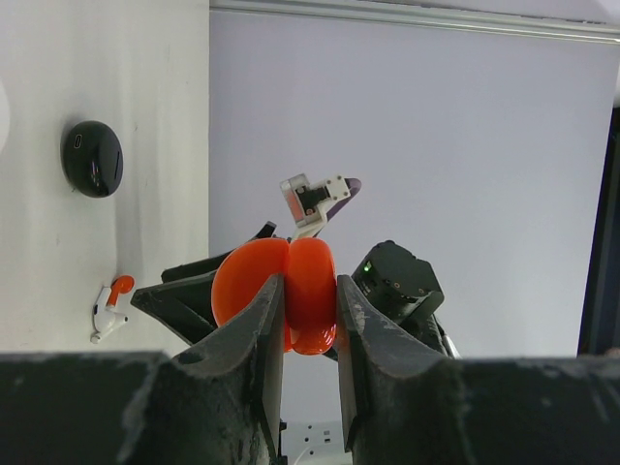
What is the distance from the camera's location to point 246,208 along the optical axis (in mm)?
815

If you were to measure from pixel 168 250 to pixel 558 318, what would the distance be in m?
0.92

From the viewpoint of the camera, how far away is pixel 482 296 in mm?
893

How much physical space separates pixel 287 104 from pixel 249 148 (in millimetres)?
123

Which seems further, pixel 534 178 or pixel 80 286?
pixel 534 178

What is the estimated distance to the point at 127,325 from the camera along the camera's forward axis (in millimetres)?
334

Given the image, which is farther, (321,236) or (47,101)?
(321,236)

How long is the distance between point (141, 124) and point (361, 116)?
0.55 meters

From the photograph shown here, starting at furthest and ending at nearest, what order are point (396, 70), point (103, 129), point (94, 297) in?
point (396, 70) → point (94, 297) → point (103, 129)

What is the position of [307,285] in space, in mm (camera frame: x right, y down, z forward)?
(-3, 20, 138)

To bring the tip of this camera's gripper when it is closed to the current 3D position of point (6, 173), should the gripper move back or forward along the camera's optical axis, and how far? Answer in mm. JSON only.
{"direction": "forward", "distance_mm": 28}

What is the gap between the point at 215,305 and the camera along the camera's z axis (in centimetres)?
15.3

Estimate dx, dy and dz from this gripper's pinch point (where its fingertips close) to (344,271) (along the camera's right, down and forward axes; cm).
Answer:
(6.5, 7.1, 70.3)

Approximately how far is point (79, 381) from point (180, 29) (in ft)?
1.84

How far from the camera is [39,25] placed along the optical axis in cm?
19.9

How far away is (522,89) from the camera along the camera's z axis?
83.8cm

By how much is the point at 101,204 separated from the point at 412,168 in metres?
0.68

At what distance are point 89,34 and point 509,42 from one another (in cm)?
85.8

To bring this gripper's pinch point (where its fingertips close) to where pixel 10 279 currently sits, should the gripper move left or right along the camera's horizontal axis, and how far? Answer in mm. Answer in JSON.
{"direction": "left", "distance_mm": 146}

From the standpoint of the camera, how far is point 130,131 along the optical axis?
0.33 metres

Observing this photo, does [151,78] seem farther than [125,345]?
Yes

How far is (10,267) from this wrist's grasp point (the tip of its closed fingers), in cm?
15.0

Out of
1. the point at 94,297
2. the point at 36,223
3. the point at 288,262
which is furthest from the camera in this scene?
the point at 94,297

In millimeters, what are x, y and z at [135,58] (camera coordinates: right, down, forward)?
(-163, -156, 337)

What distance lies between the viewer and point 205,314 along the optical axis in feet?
1.01

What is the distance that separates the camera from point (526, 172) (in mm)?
865

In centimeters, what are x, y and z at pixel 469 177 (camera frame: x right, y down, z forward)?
(34.7, -12.2, 85.3)
